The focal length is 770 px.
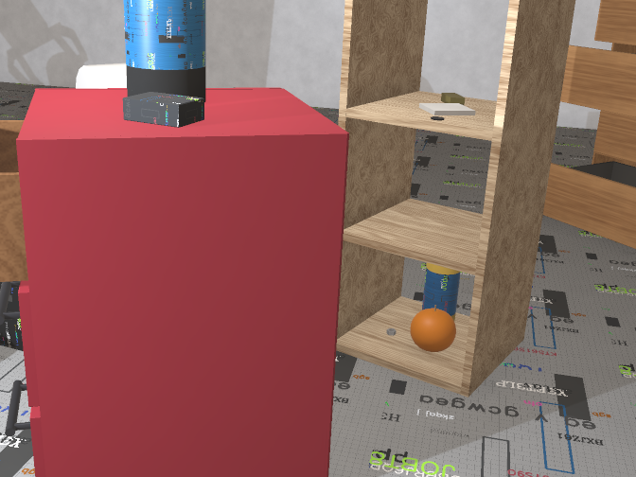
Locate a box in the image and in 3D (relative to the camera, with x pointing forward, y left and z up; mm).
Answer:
[164,109], at (731, 147, 124)

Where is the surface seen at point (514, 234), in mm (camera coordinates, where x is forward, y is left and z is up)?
(1103, -279, 6)

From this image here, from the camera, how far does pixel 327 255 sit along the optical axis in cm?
77.3

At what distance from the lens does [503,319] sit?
1.151 metres

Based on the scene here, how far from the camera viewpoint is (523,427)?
1.031 meters

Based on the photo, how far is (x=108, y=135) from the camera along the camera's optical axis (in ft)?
2.250

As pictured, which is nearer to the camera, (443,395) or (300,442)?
(300,442)

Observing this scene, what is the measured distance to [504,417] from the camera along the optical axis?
1050mm

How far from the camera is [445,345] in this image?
1.168 metres

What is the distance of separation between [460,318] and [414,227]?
223 millimetres

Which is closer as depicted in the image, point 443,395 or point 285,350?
point 285,350

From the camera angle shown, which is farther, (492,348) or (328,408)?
(492,348)

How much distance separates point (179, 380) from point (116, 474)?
0.404 ft

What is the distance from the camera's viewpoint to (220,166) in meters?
0.711

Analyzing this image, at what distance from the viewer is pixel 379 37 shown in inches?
43.86

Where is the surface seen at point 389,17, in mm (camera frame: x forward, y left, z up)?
(1126, -104, 323)

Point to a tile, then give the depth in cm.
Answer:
(447, 109), 107.5 cm

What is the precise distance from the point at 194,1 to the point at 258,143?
0.202m

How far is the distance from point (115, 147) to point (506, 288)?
66.1 cm
